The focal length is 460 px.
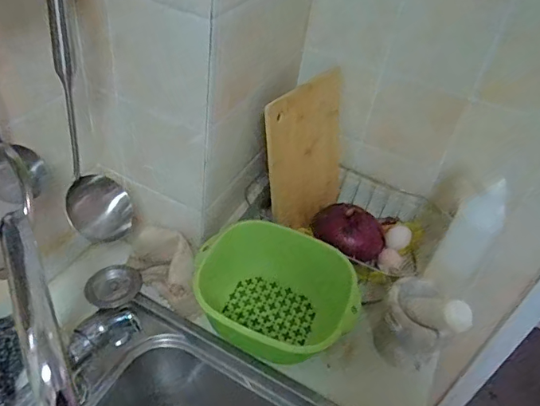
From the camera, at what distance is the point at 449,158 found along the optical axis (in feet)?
2.719

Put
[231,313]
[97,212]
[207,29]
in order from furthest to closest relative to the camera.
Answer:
[231,313] > [97,212] > [207,29]

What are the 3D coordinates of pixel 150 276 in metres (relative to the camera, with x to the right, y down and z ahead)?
(-0.194, 0.117, 0.749)

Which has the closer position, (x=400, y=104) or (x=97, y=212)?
(x=97, y=212)

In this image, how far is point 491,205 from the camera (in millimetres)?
670

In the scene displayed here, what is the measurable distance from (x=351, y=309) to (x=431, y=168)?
1.117 ft

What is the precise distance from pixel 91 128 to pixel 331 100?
40.2 centimetres

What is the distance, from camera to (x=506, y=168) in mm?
794

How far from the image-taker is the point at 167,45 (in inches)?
21.53

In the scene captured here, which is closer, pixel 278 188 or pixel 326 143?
pixel 278 188

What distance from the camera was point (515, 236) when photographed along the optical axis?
34.54 inches

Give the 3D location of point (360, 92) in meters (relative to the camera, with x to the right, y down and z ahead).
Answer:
(0.164, -0.201, 0.839)

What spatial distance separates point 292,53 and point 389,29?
161 mm

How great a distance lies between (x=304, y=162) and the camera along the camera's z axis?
2.628ft

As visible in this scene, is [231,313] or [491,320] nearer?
[231,313]

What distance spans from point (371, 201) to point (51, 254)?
58.8 cm

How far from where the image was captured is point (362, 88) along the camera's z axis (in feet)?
2.731

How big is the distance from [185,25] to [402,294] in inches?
18.02

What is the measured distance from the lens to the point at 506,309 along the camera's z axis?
0.986 meters

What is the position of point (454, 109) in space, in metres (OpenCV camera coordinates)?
(0.308, -0.157, 0.780)

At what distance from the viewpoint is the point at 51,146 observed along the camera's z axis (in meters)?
0.627

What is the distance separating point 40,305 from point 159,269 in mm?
452

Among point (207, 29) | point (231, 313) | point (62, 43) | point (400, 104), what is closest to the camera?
point (62, 43)
